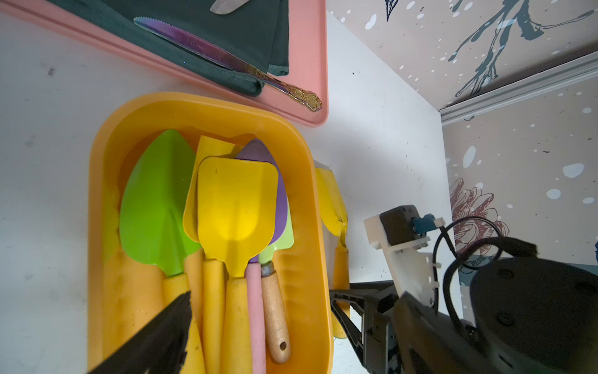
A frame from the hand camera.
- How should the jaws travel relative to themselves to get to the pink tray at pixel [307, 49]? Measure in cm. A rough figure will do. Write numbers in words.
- right by two centimetres, up by eleven centimetres, forward by thirty-one centimetres
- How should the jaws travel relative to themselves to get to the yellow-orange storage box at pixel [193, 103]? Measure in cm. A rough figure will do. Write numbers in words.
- left by seven centimetres, up by seven centimetres, forward by nine centimetres
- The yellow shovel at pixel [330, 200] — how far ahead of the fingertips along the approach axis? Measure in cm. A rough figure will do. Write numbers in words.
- seventeen centimetres
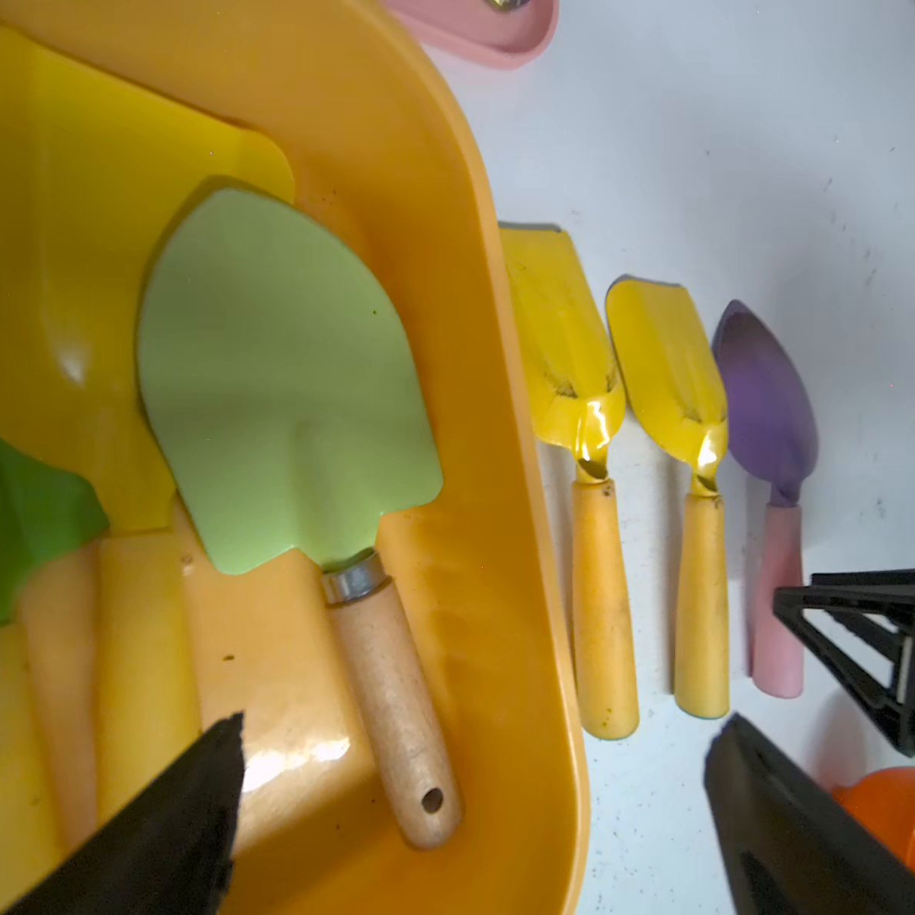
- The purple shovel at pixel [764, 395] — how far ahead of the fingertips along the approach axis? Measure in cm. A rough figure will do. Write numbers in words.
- twenty centimetres
